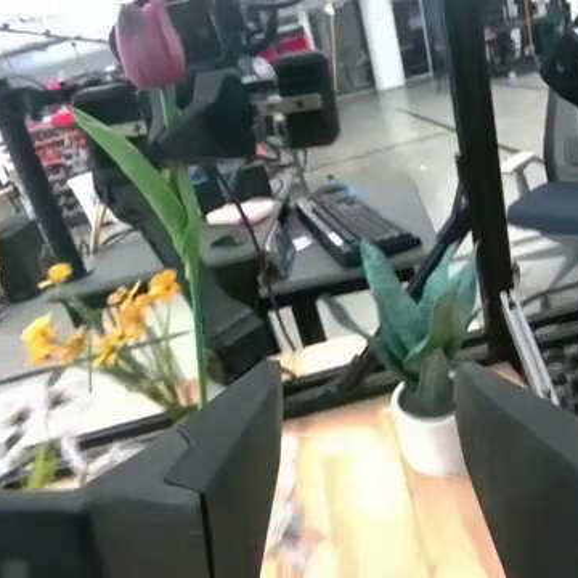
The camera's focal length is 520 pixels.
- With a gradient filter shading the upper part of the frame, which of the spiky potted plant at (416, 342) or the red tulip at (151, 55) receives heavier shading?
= the red tulip
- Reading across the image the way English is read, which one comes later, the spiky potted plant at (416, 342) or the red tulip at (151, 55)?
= the spiky potted plant
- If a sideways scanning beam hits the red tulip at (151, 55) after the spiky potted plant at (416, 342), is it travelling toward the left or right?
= left
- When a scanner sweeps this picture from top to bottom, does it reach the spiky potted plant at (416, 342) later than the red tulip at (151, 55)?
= yes
